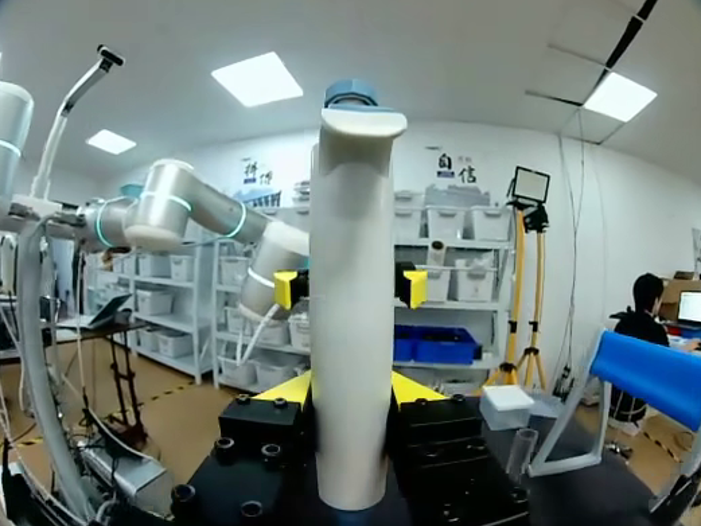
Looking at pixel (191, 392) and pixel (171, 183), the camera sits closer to pixel (171, 183).
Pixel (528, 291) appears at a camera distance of 2.1 m.
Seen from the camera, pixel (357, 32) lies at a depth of 1.4 m.
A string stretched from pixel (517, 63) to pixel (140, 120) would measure 3.6 m.
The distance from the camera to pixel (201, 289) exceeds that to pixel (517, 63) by 1.2 m.
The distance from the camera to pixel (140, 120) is 2.2 m.
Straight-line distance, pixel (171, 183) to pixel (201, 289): 2.5 m.
